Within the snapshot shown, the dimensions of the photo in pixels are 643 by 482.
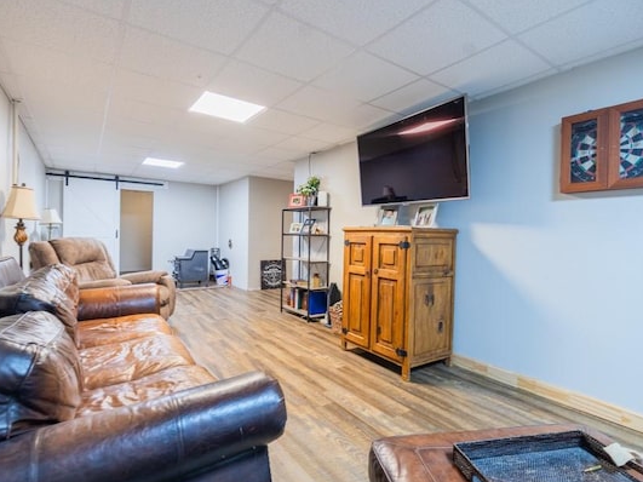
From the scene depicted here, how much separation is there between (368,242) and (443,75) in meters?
1.39

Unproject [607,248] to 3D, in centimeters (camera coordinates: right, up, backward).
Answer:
(181, -5, -214)

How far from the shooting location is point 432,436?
1.17 metres

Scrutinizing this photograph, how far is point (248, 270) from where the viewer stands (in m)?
6.45

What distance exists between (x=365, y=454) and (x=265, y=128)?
3076mm

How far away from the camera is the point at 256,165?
5450 millimetres

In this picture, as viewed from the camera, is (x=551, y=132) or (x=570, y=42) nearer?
(x=570, y=42)

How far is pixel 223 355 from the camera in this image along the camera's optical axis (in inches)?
117

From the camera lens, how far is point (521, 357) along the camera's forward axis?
99.1 inches

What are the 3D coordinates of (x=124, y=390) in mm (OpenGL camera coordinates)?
(-810, -614, -1339)

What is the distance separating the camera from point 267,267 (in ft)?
21.8

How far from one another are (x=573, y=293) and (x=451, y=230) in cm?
96

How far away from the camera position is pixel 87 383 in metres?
1.42

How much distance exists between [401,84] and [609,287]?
195 centimetres

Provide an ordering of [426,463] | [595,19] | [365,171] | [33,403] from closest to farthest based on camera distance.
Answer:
[33,403] < [426,463] < [595,19] < [365,171]

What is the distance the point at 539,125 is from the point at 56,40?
3216 millimetres

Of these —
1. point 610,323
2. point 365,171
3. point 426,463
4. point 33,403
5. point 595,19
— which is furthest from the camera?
point 365,171

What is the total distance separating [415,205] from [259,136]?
192 cm

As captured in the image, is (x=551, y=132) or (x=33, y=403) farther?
(x=551, y=132)

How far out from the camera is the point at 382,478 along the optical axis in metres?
1.02

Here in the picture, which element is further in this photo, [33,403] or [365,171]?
[365,171]

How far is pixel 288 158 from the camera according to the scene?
492 cm

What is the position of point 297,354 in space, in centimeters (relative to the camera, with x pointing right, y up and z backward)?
(-23, -106, -309)
